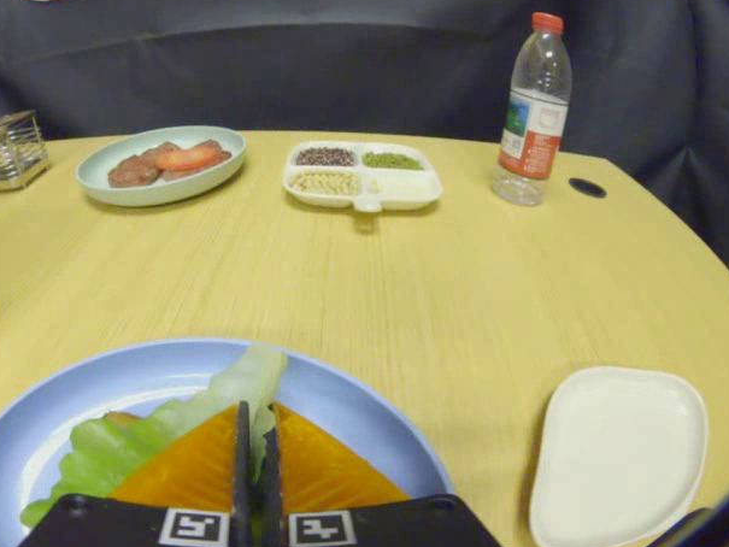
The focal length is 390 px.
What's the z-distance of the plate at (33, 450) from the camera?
113 mm
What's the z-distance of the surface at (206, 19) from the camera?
498 mm
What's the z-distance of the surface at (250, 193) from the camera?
384 mm
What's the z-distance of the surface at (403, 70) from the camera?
606 mm
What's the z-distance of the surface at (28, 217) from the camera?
308 mm
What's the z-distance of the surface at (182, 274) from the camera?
270 mm
